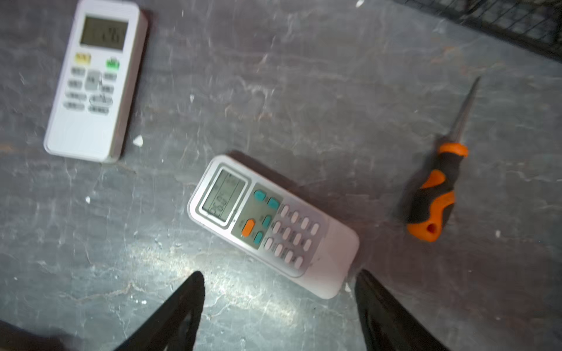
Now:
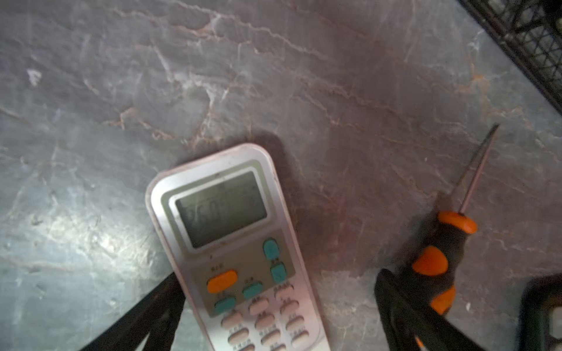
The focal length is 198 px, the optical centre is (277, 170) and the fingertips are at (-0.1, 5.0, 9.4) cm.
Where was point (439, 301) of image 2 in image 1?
[438, 201]
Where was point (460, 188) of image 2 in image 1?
[456, 129]
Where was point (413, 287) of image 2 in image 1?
[419, 198]
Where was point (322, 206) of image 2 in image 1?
[338, 149]
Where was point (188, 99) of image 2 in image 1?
[254, 97]
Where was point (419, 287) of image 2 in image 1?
[422, 196]
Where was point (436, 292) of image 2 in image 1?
[435, 195]
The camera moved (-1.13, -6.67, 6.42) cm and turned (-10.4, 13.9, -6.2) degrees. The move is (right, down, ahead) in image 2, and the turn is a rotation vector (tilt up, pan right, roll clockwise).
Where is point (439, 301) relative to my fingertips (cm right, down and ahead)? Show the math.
In image 1: (438, 201)
Lens distortion: small
With the camera's turn undone = (438, 201) rotated by (10.4, -13.9, 6.2) degrees = (367, 175)
Shift in y = 175 - 301 = -126 px
Pixels from centre = 175 - 170 = 5 px
Depth = (focal length * move down - pixels from centre * move ahead) / shift = (198 * (-6.67) - 5 * 6.42) / (-126) = (-1320.66 - 32.1) / (-126) = -1352.76 / (-126) = 10.7 cm
Right of the camera: about 8.8 cm
Down from the camera: about 6.7 cm
Offset = (right, down, depth) - fingertips = (8.8, 6.7, 10.7) - (-0.1, 5.0, 9.4) = (8.9, 1.7, 1.3) cm
Between the fingers? no
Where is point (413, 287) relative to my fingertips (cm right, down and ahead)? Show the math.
In image 1: (419, 198)
Lens distortion: small
With the camera's turn undone = (419, 198) rotated by (10.4, -13.9, 6.2) degrees = (353, 171)
Shift in y = 171 - 287 = -116 px
Pixels from centre = 171 - 170 = 1 px
Depth = (focal length * move down - pixels from centre * move ahead) / shift = (198 * (-6.67) - 1 * 6.42) / (-116) = (-1320.66 - 6.42) / (-116) = -1327.08 / (-116) = 11.4 cm
Right of the camera: about 7.8 cm
Down from the camera: about 6.3 cm
Offset = (right, down, depth) - fingertips = (7.8, 6.3, 11.4) - (-0.1, 5.0, 9.4) = (7.9, 1.3, 2.0) cm
Between the fingers? no
